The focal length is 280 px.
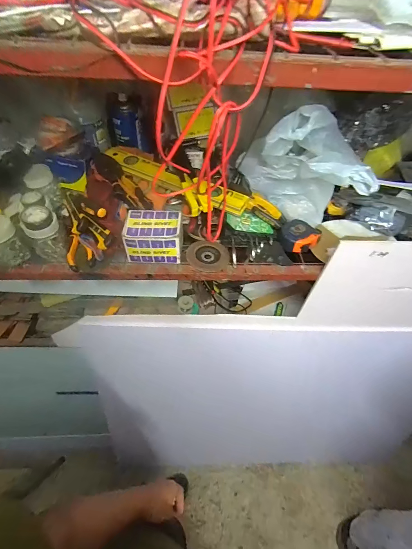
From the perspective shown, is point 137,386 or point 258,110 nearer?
point 258,110

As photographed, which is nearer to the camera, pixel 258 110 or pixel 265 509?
pixel 258 110

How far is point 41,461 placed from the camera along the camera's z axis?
1212mm

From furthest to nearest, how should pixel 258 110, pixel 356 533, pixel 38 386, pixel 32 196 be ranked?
pixel 38 386 > pixel 356 533 > pixel 258 110 > pixel 32 196

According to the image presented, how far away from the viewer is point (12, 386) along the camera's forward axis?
139.5 cm

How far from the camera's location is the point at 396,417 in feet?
3.956

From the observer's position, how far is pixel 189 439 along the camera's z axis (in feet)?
4.859

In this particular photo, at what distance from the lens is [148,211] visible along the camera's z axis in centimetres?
59.2

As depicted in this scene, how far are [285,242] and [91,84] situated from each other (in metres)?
0.595

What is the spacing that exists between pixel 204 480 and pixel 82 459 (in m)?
0.558

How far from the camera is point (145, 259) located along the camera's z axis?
1.972 feet

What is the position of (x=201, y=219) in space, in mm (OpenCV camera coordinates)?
(-10, -134, 680)

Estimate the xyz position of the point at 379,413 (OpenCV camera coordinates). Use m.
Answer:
(0.763, 0.611, 1.243)

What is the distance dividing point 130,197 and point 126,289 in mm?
325

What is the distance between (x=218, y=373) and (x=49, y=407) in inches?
35.68

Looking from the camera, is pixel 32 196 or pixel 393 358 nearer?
pixel 32 196

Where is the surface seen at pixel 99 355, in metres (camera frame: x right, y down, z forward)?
(-0.592, 0.449, 1.568)

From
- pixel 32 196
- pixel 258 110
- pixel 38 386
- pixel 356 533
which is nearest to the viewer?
pixel 32 196

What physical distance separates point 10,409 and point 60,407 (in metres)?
0.224

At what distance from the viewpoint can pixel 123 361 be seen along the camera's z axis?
5.221 feet

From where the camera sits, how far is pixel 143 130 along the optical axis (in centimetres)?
80.4

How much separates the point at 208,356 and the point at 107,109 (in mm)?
1234

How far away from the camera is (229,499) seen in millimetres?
1224
